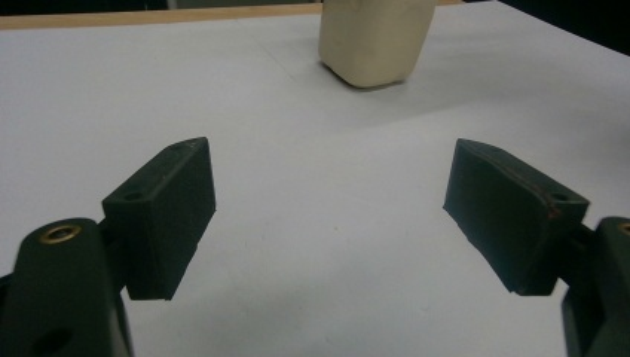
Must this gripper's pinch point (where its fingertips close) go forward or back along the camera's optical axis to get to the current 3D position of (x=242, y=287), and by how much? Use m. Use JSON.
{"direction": "forward", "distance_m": 0.049}

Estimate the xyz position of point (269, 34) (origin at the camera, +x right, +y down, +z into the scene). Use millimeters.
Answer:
(-53, -168, 376)

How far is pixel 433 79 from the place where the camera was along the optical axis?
349 millimetres

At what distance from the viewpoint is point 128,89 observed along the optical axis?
26.2 cm

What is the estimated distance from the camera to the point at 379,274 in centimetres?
17.2

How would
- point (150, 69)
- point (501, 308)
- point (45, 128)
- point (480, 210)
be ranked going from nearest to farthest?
point (480, 210) < point (501, 308) < point (45, 128) < point (150, 69)

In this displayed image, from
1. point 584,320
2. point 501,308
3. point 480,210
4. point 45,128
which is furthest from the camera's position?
point 45,128

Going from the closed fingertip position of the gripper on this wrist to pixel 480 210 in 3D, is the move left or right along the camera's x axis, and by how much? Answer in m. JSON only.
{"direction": "right", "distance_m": 0.043}

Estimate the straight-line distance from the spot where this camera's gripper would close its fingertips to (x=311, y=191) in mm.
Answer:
102

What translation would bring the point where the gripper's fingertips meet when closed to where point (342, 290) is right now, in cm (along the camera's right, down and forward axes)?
(0.9, 6.1, 5.5)

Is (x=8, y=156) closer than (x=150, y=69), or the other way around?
(x=8, y=156)

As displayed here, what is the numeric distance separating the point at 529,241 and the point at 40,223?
0.21 metres

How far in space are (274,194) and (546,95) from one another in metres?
0.34

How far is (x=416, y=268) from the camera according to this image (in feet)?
0.58

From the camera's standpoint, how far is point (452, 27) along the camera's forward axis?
484mm

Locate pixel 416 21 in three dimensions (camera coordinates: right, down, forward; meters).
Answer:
(0.088, -0.136, 0.278)

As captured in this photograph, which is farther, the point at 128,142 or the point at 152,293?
the point at 128,142

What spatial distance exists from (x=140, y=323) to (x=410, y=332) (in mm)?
123

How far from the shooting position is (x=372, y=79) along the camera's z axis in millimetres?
301

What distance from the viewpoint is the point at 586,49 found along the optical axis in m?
0.49

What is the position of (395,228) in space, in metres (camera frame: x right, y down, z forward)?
(0.049, 0.030, 0.196)

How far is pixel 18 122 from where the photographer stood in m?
0.22

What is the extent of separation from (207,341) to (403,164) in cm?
17.1

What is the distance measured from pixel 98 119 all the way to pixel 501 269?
0.857 ft

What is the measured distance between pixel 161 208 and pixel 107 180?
148mm

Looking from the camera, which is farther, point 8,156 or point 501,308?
point 8,156

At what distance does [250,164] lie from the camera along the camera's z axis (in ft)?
0.72
